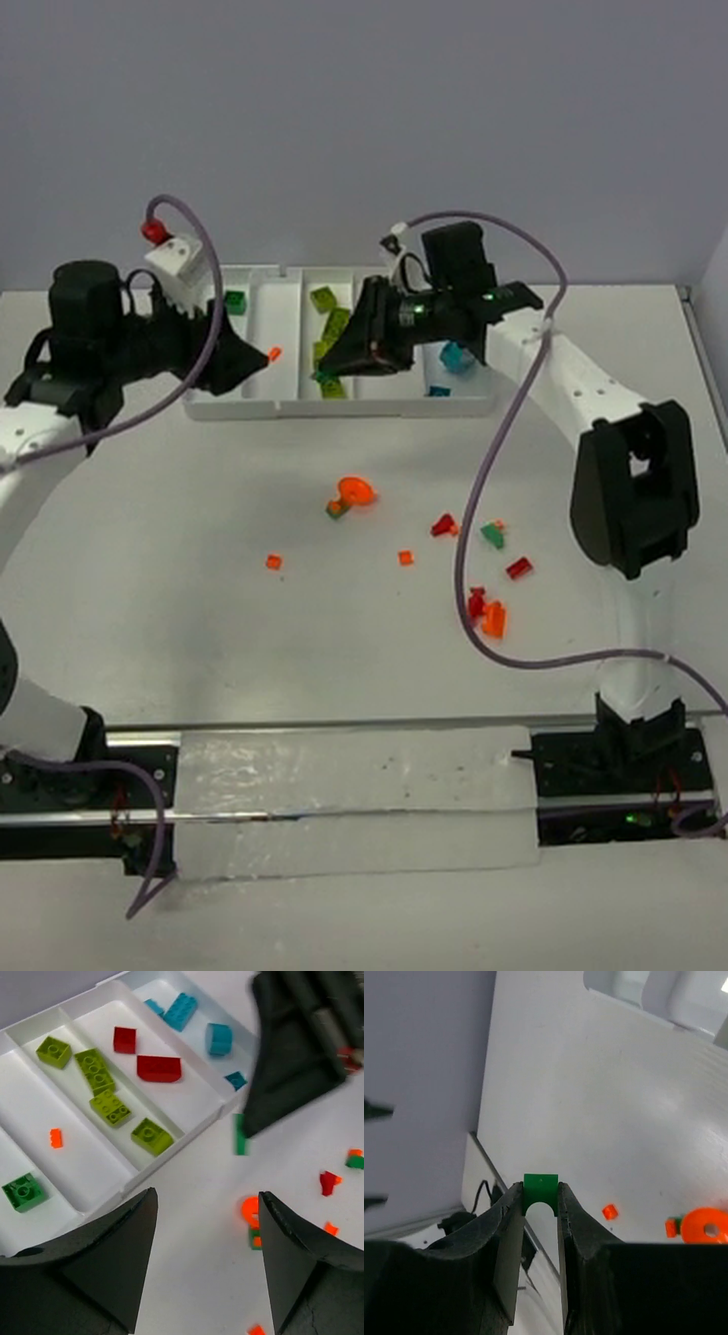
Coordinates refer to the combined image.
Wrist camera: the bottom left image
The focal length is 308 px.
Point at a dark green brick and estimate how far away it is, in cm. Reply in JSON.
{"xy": [23, 1191], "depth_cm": 34.9}
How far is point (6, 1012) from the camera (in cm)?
38.6
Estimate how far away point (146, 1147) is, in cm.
40.3
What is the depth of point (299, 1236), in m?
0.09
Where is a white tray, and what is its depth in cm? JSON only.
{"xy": [181, 1144], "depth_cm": 41.4}
